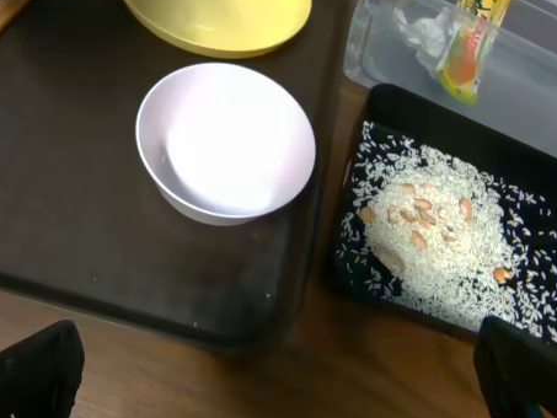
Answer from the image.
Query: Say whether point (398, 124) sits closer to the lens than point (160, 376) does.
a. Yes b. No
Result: b
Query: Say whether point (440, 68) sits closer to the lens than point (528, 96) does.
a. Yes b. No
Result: a
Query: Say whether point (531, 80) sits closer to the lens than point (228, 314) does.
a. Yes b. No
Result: b
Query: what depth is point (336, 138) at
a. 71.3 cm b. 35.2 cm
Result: b
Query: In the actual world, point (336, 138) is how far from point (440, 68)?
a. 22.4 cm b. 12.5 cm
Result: b
